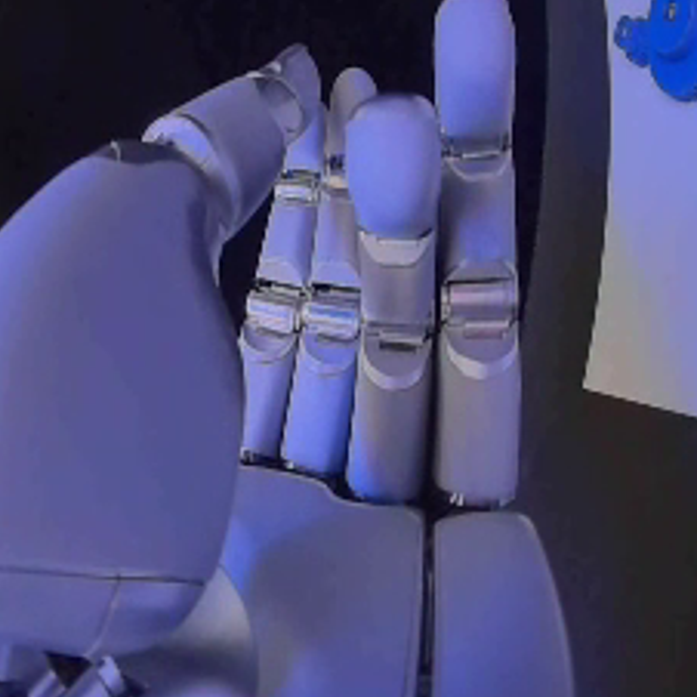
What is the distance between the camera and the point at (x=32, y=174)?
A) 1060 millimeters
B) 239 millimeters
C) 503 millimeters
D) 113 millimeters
C
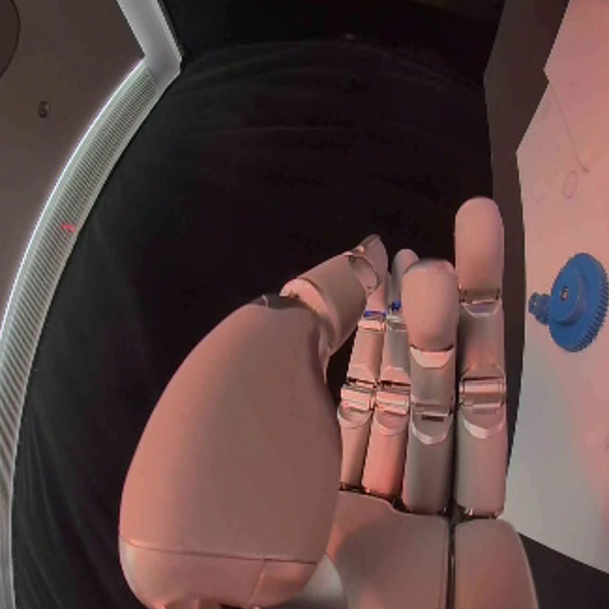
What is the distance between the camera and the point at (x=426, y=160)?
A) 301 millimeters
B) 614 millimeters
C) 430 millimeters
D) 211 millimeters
B
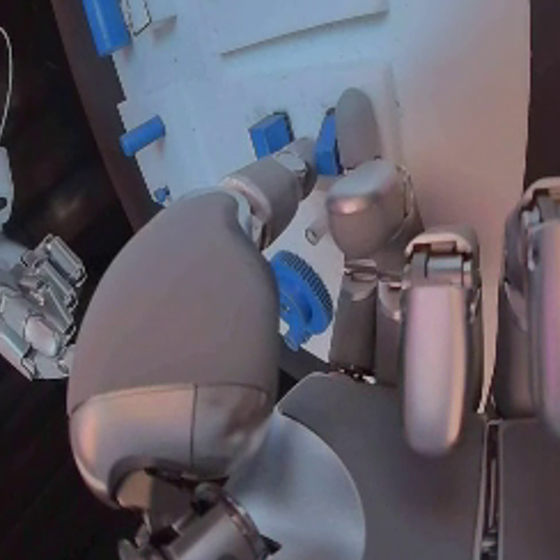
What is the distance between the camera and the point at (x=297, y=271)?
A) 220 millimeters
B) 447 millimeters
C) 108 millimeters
A
